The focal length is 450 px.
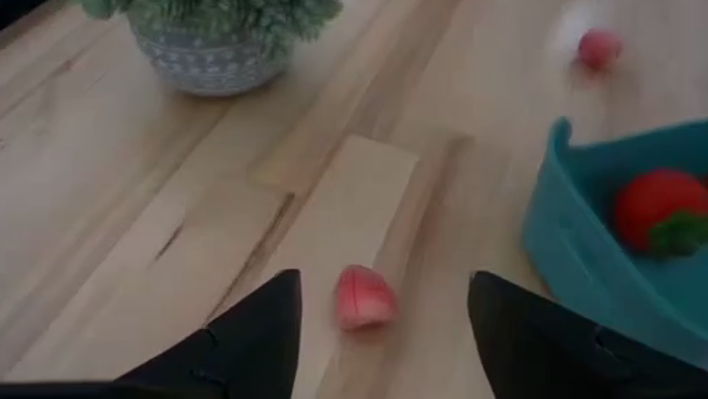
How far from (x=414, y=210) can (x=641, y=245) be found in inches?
4.06

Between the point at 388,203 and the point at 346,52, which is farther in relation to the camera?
the point at 346,52

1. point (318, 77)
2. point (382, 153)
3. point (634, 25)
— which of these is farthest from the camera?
point (634, 25)

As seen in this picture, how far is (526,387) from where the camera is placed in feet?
0.261

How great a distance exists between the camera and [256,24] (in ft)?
0.681

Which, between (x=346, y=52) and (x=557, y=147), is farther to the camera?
(x=346, y=52)

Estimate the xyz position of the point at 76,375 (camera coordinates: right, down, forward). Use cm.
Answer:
(-10.5, 6.7, 16.5)

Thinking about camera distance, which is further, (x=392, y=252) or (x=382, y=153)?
(x=382, y=153)

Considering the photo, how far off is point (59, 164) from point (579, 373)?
0.248m

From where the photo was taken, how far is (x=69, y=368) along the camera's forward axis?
6.55 inches

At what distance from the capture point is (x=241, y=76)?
0.241 m

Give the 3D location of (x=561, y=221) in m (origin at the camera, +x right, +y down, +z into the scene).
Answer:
(0.080, 0.009, 0.176)

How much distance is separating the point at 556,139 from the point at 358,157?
100 millimetres

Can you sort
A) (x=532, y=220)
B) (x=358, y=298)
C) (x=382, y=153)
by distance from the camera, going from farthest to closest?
(x=382, y=153) → (x=532, y=220) → (x=358, y=298)

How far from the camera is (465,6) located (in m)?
0.341

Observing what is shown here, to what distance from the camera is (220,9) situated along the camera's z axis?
0.192 metres

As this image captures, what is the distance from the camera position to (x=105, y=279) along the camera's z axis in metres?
0.190

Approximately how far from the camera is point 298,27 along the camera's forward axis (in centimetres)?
21.9

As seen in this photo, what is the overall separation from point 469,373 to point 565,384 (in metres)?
0.114

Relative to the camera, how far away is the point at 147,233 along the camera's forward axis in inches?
8.08

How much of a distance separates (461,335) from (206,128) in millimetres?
170

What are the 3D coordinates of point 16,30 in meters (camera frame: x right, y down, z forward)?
(-0.221, -0.111, 0.293)

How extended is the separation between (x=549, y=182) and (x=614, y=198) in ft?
0.228
